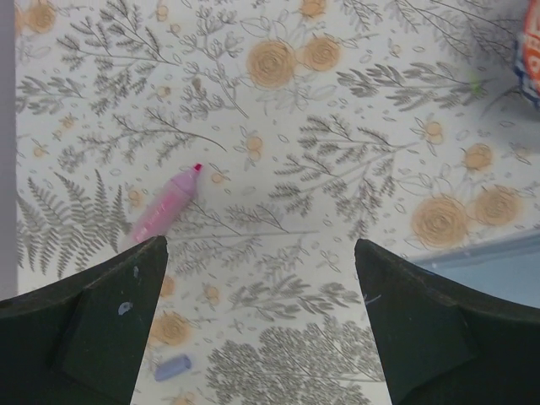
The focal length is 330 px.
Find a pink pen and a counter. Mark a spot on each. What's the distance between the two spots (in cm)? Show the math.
Pink pen: at (164, 207), depth ≈ 28.0 cm
Counter: at (337, 126), depth ≈ 26.0 cm
Gap in the image plane ≈ 15.5 cm
Depth gap = 28.0 − 26.0 = 2.0 cm
Distance = √(gap in the image plane² + depth gap²) = √(15.5² + 2.0²) = 15.6 cm
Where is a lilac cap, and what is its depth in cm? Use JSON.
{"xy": [173, 368], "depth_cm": 29.0}
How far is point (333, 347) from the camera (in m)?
0.267
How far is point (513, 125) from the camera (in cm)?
23.9
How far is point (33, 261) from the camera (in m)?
0.312
